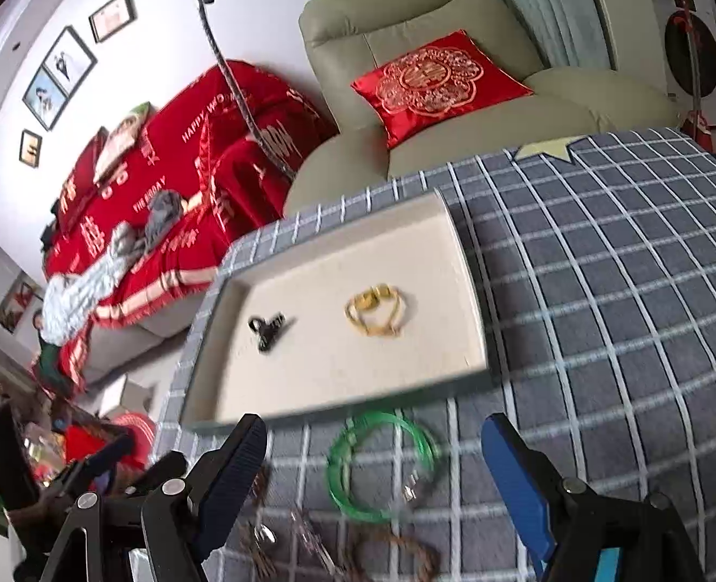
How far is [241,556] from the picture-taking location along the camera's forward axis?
191mm

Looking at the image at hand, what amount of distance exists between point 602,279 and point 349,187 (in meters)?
0.539

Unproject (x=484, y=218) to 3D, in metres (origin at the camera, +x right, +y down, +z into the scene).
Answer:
(0.124, -0.074, 0.309)

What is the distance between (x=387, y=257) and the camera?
333mm

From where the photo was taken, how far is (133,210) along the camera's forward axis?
59.96 inches

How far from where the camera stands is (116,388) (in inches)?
52.55

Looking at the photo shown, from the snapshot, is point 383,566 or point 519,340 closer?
point 383,566

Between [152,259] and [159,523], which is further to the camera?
[152,259]

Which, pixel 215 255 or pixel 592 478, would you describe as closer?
pixel 592 478

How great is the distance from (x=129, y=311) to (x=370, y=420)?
4.736 ft

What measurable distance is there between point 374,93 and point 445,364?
2.993 feet

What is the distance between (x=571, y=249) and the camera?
239 mm

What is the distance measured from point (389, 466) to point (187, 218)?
1.342 m

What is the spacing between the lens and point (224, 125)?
94.0cm

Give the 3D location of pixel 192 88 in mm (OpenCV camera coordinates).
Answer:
(-777, -979, 1215)

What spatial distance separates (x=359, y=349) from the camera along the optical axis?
272 millimetres

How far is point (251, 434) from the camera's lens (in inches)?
3.80

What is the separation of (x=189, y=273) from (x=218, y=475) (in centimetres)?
116.2

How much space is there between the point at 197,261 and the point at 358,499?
3.487 feet

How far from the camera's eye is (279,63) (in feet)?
4.302

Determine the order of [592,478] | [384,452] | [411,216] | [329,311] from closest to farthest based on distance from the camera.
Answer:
1. [592,478]
2. [384,452]
3. [329,311]
4. [411,216]

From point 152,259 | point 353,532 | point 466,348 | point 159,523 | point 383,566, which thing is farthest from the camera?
point 152,259

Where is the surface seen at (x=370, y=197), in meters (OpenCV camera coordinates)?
(0.016, -0.127, 0.439)
